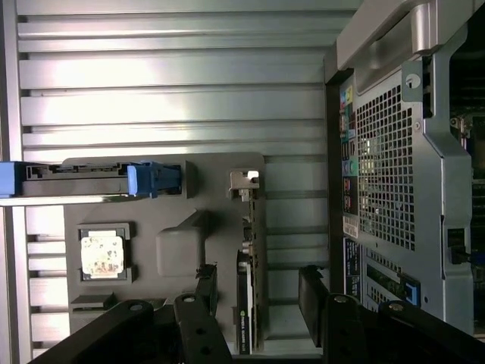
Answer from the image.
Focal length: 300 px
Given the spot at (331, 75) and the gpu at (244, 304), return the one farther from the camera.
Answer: The spot at (331, 75)
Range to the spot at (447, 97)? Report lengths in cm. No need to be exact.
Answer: Roughly 18 centimeters
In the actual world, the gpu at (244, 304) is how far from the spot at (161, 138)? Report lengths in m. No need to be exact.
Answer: Roughly 0.19 meters
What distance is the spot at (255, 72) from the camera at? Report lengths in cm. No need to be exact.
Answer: Roughly 33 centimeters
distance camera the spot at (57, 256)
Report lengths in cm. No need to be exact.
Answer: Roughly 33 centimeters
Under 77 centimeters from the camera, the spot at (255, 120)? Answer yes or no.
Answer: Yes
